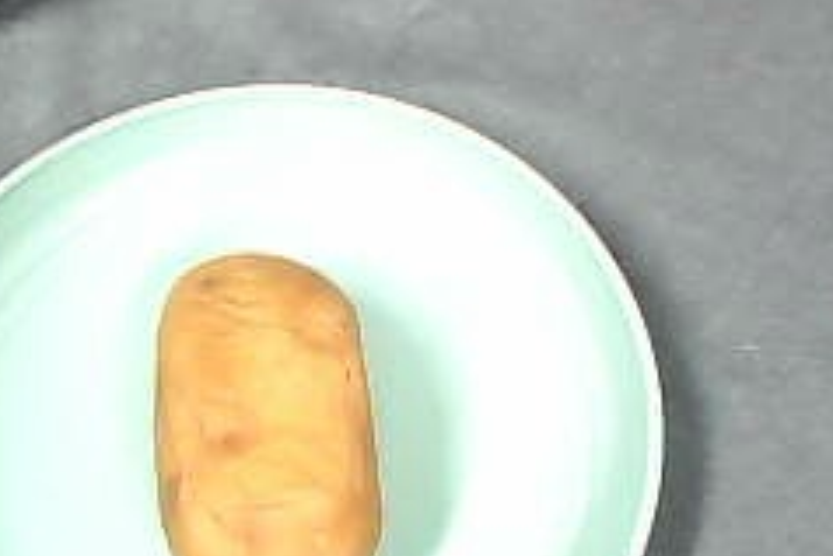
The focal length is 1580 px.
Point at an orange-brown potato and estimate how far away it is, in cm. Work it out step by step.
Location: (267, 463)
Edges: (158, 441), (371, 423)
Size in pixels = √((371 - 158)² + (441 - 423)²) = 214 px
Physical size ≈ 4.8 cm
Depth = focal length × physical size / size in pixels = 1580 × 4.8 / 214 = 35.4 cm
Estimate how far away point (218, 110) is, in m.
0.44
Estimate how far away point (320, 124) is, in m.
0.43
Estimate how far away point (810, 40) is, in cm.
45.6
